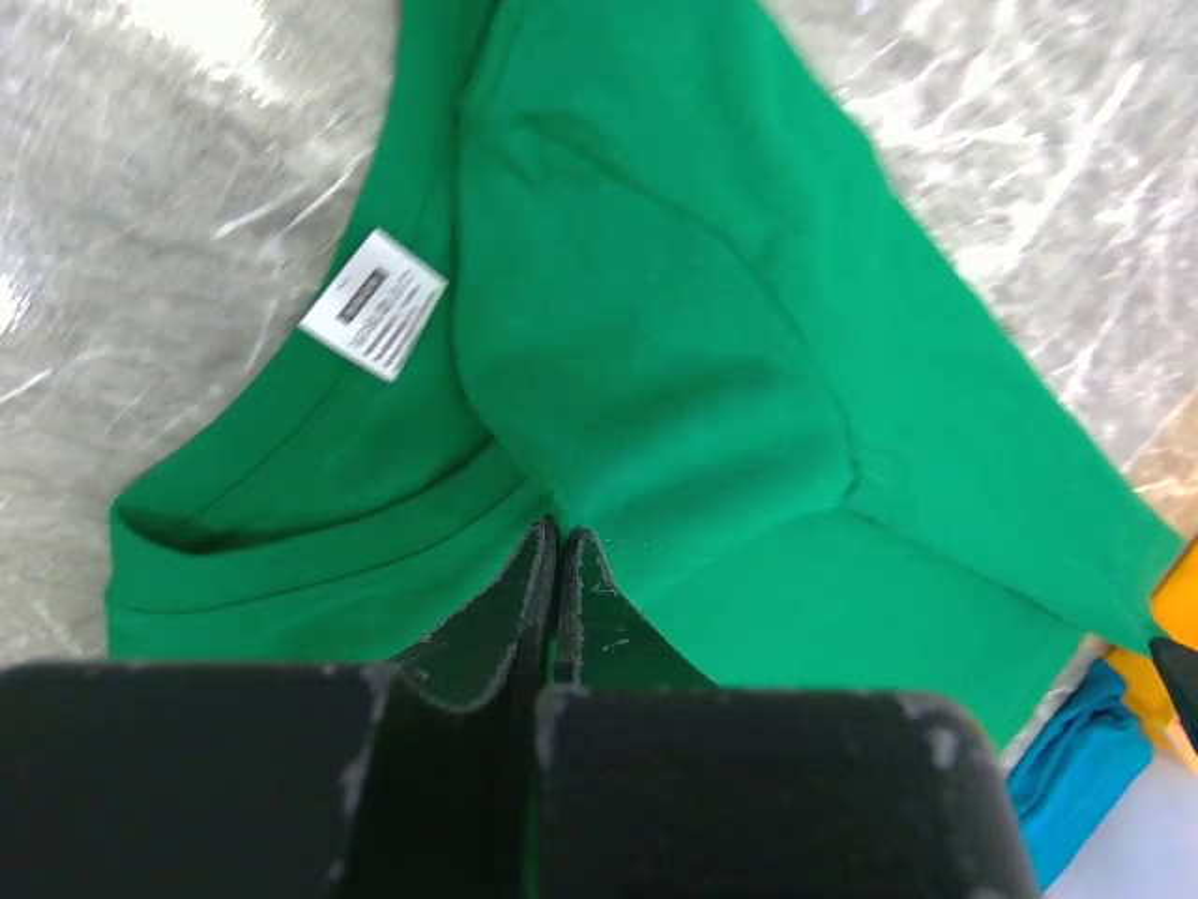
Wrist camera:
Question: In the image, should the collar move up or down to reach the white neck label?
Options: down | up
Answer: up

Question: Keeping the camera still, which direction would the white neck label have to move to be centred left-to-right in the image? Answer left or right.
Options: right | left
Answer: right

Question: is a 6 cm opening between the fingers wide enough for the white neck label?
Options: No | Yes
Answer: Yes

